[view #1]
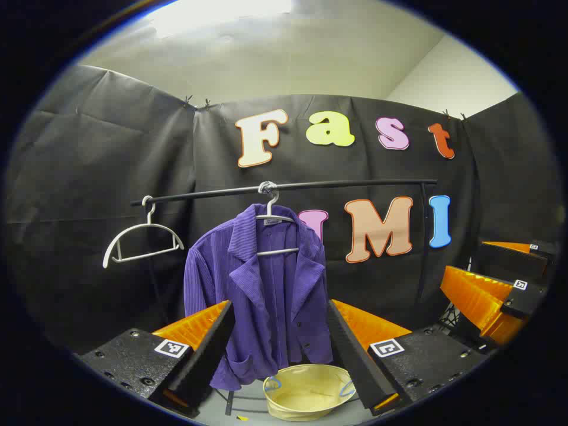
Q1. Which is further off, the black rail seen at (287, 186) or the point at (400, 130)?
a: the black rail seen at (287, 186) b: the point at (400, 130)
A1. b

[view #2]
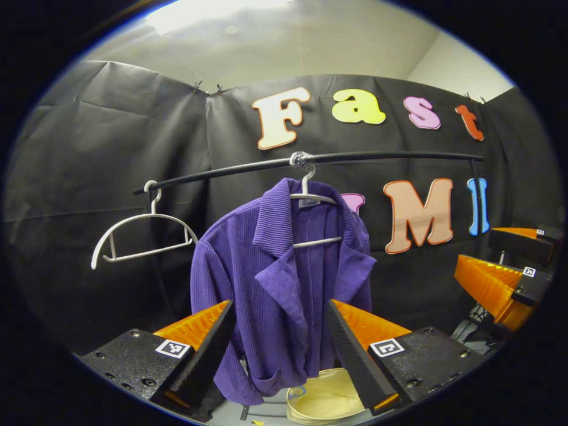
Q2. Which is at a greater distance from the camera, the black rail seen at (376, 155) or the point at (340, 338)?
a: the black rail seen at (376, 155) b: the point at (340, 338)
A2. a

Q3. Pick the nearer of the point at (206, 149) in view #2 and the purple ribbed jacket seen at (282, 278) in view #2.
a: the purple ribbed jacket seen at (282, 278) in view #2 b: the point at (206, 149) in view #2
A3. a

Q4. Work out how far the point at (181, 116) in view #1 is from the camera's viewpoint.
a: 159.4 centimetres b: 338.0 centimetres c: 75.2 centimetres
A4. c

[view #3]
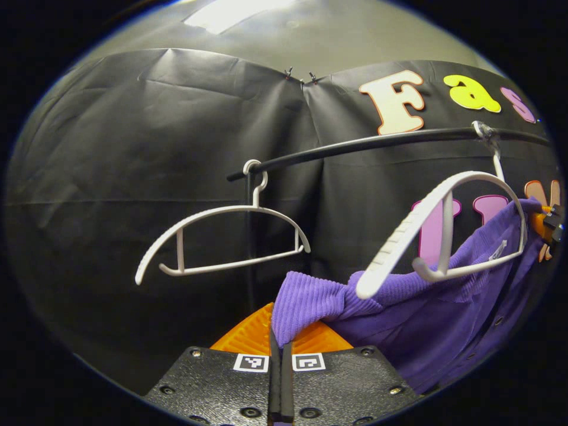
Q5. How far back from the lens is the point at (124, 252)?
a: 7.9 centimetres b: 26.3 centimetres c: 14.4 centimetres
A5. b

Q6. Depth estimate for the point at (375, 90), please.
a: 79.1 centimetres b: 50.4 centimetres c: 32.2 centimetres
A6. b

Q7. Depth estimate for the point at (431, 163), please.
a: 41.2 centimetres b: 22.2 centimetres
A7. a

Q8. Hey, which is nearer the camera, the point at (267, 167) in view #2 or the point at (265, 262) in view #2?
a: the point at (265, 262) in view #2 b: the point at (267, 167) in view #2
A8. a

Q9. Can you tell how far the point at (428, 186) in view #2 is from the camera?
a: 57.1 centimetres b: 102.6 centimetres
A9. a

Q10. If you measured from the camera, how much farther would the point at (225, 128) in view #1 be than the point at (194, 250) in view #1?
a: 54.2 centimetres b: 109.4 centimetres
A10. a

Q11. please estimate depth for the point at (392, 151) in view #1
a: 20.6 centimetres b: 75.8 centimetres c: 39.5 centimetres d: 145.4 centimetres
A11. b

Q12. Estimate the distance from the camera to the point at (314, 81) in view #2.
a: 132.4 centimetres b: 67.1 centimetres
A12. b

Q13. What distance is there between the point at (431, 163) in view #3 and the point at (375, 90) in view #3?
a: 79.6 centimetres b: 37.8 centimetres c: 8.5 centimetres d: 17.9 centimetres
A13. b

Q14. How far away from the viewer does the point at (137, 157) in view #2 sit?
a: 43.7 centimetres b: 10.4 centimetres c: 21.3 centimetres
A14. a

